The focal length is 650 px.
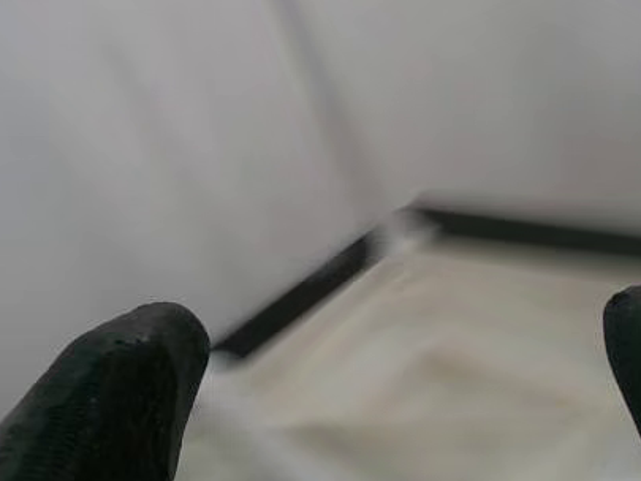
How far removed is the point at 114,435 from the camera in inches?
2.77

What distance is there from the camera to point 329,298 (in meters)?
0.829

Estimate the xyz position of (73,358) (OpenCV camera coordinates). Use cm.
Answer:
(-2.9, 1.4, 7.7)

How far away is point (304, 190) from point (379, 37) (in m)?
0.217

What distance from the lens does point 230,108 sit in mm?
770

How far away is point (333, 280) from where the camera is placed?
0.834m

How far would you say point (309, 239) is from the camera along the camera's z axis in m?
0.818

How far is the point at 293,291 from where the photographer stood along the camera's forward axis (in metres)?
0.818

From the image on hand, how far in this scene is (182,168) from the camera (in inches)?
29.87

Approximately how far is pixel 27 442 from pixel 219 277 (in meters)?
0.722

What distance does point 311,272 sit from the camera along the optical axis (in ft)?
2.702

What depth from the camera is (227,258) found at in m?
0.783

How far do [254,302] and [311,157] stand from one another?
193 millimetres

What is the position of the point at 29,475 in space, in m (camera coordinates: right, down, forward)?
(-0.027, 0.022, 0.061)

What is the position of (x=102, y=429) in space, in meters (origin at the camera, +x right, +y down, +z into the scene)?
(-0.023, 0.020, 0.069)
